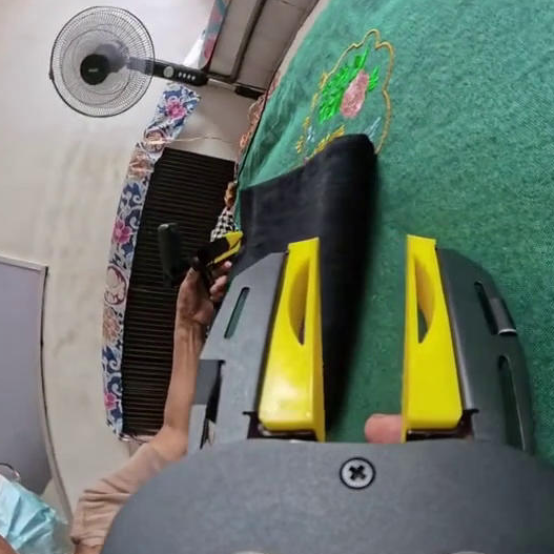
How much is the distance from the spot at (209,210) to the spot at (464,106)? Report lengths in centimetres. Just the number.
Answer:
187.4
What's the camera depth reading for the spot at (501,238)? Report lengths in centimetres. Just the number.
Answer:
14.3
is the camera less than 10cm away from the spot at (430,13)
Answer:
no
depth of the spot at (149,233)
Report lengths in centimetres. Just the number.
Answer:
185.5
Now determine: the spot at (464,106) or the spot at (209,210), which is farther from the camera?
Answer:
spot at (209,210)
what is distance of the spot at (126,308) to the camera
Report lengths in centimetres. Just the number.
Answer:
181.6
